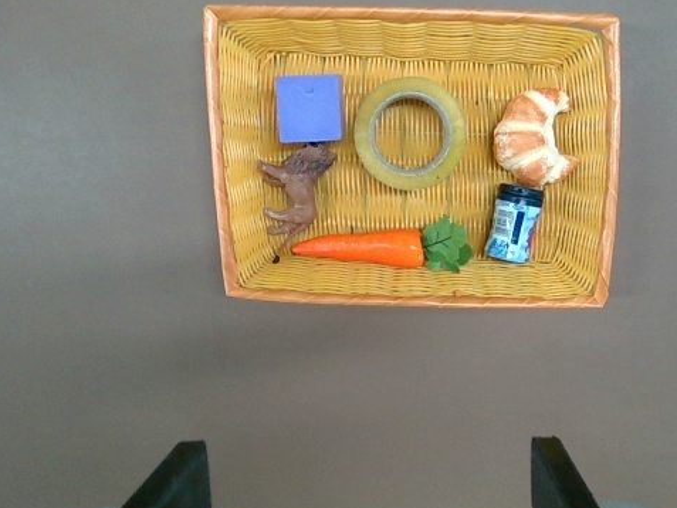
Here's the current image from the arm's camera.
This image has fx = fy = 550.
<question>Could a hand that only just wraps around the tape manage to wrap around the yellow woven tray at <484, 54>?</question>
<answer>No</answer>
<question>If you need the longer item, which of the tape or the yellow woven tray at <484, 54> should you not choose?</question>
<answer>The tape</answer>
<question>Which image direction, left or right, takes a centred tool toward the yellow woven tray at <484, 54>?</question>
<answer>Right</answer>
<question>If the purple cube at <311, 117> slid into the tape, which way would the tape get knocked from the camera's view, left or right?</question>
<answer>Right</answer>
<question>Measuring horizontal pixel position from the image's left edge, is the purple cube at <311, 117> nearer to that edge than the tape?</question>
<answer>Yes</answer>
